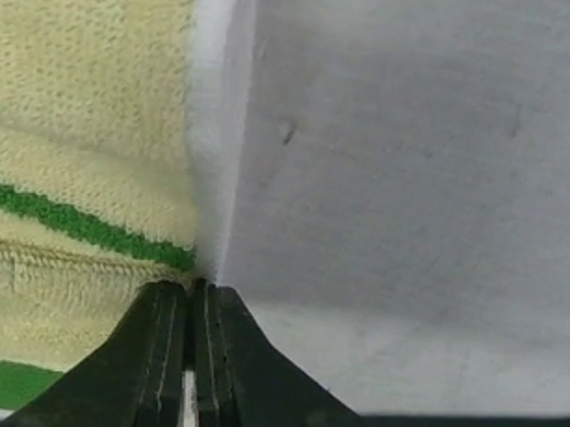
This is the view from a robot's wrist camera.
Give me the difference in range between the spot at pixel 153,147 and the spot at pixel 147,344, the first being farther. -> The gap is 2.1 cm.
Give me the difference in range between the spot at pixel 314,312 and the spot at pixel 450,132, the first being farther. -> The gap is 2.6 cm.
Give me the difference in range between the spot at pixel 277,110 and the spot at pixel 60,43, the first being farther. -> The gap is 2.2 cm.
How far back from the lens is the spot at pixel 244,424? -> Roughly 7.6 cm.
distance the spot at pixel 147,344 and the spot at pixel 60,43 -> I'd say 4.8 cm.
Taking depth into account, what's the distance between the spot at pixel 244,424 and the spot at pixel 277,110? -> Roughly 6.8 cm.
